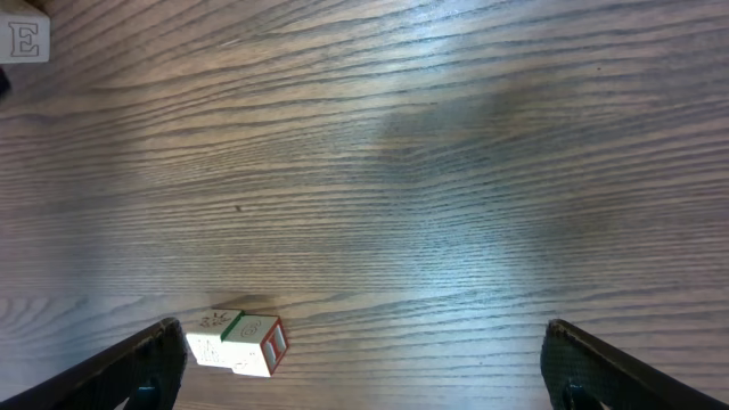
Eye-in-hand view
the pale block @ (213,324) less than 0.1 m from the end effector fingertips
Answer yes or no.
No.

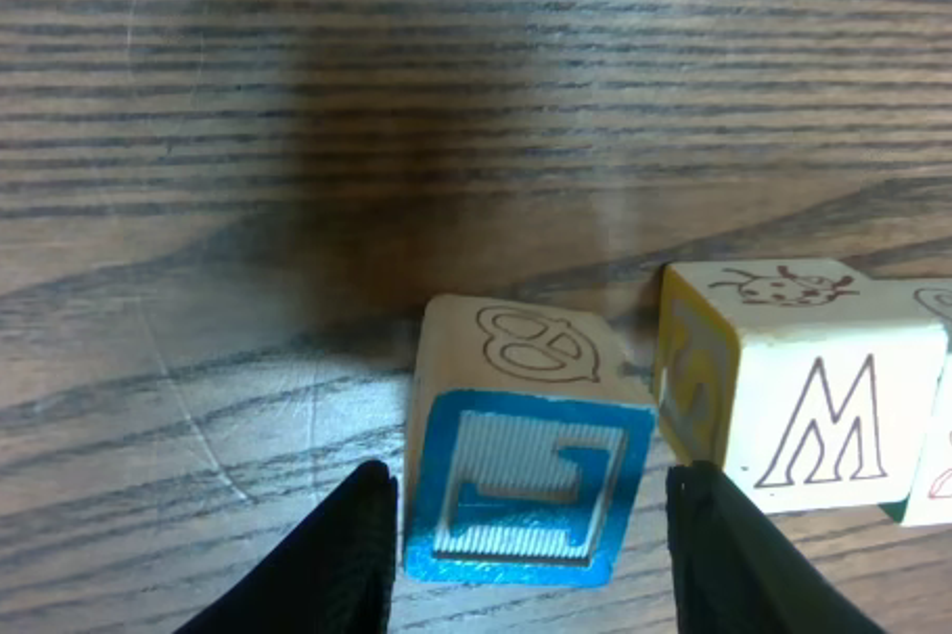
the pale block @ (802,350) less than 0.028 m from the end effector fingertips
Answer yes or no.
No.

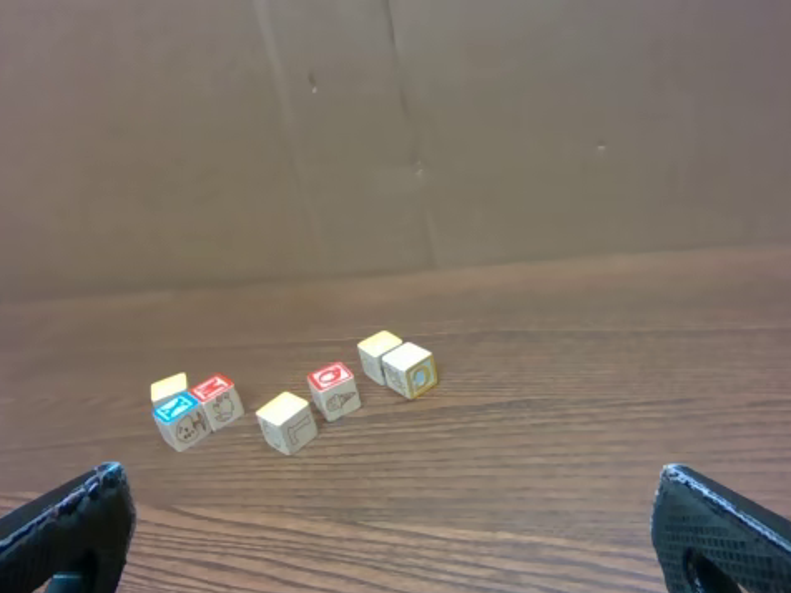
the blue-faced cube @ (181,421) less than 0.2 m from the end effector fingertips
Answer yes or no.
No.

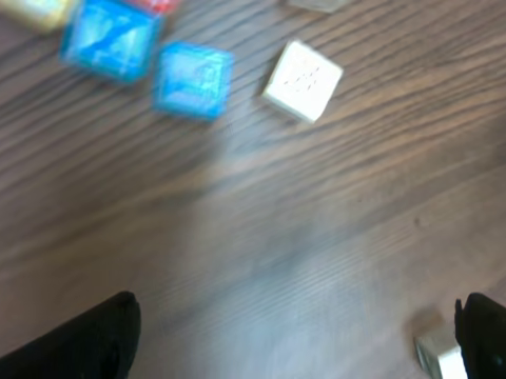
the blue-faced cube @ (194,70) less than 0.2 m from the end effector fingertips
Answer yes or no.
Yes.

